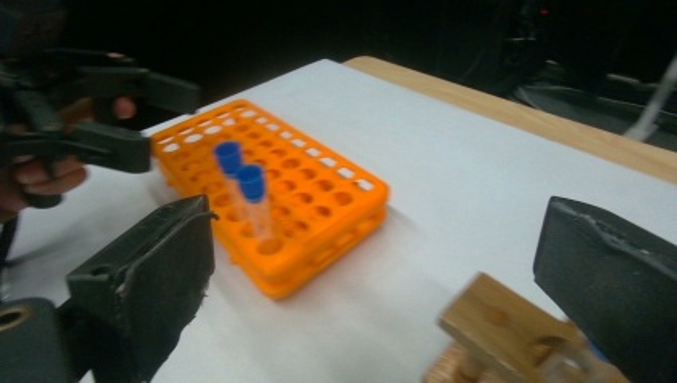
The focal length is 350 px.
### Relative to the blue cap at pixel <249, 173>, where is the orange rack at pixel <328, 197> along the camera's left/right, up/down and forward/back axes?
Right by 4 cm, down by 1 cm and forward by 8 cm

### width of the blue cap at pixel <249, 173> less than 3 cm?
Yes

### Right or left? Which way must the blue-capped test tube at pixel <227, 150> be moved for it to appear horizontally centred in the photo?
Right

